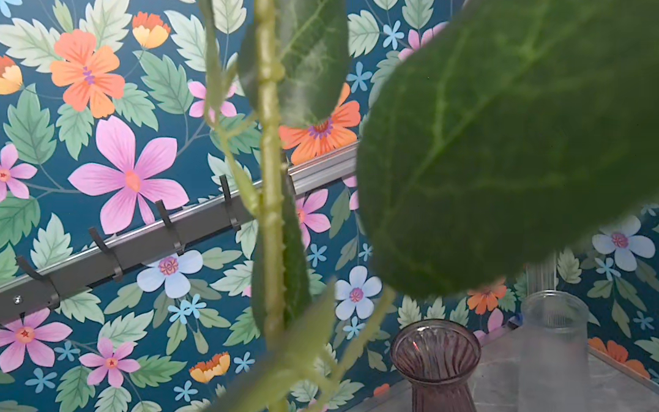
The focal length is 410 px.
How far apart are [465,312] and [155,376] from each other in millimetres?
541

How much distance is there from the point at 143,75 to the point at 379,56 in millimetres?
306

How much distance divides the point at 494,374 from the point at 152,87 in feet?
2.155

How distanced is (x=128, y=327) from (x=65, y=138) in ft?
0.799

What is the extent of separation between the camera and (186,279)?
0.541 meters

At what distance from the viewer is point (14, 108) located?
1.342 ft

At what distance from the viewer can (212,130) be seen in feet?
1.654

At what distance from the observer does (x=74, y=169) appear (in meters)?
0.448

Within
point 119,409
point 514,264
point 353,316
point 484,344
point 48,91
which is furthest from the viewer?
point 484,344

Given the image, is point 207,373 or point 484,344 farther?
point 484,344

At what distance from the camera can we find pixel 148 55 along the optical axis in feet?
1.487

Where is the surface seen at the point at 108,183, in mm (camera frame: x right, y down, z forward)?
(-267, -25, 468)

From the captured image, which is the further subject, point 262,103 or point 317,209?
point 317,209

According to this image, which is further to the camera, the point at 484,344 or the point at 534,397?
the point at 484,344

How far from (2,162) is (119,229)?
0.458ft

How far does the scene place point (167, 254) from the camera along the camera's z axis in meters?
0.522

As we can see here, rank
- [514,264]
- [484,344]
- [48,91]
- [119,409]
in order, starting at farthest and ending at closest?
1. [484,344]
2. [119,409]
3. [48,91]
4. [514,264]

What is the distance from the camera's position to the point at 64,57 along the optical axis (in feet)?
1.372

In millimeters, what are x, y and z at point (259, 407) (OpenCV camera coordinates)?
(-15, 39, 81)

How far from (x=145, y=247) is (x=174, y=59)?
0.208 metres

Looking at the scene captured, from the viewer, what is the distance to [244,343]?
0.600 metres

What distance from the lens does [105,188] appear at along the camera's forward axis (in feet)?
1.533

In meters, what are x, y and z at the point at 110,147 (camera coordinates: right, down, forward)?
(-0.258, -0.063, 0.459)
